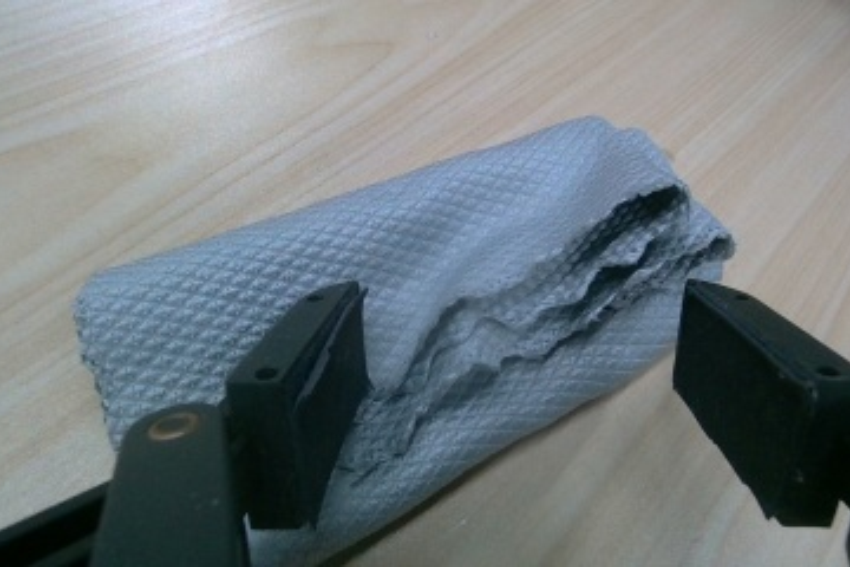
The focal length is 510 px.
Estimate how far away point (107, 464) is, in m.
0.098
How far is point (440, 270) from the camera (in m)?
0.116
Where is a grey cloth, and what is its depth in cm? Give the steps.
Position in the image: (445, 294)
Edge pixels: (371, 187), (462, 470)
Apparent size = √((462 - 371)² + (470 - 187)²) = 297 px
Physical size ≈ 6.5 cm
Depth = focal length · physical size / apparent size = 510 · 6.5 / 297 = 11.2 cm
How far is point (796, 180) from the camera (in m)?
0.165
